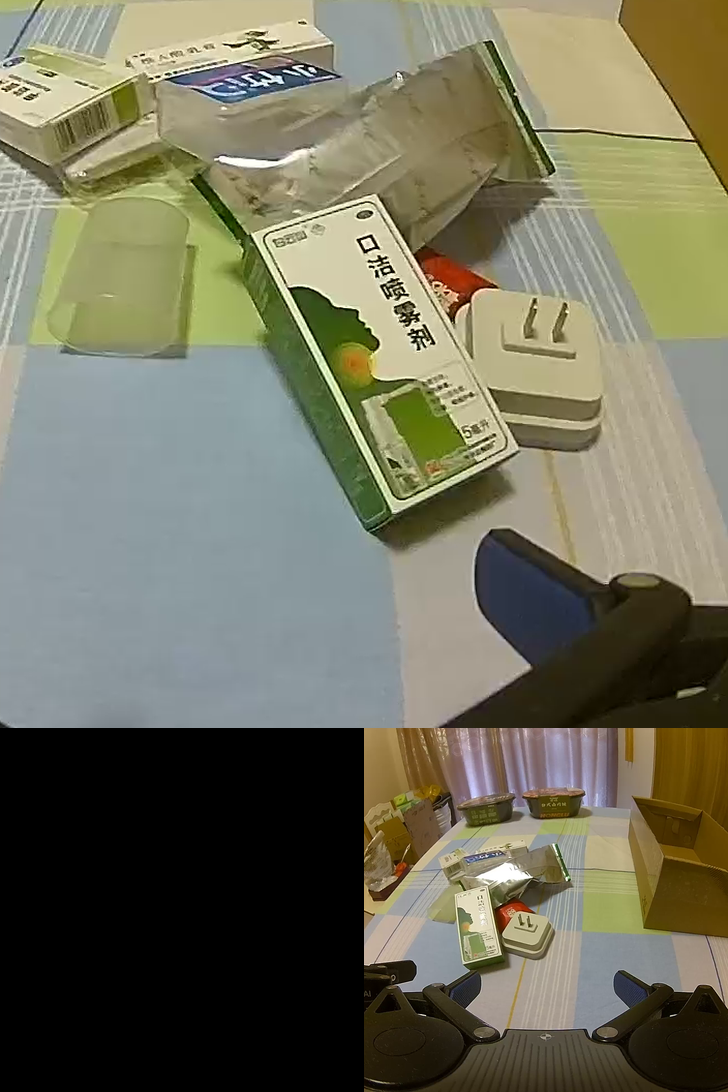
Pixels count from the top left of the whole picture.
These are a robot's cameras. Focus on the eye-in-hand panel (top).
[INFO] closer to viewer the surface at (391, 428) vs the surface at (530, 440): the surface at (391, 428)
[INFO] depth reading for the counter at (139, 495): 27.6 centimetres
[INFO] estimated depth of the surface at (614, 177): 43.9 centimetres
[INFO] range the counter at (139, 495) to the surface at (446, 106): 22.2 centimetres
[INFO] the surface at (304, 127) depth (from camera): 33.0 centimetres
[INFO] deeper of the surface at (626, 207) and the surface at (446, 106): the surface at (626, 207)
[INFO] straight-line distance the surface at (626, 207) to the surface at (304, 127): 20.1 centimetres
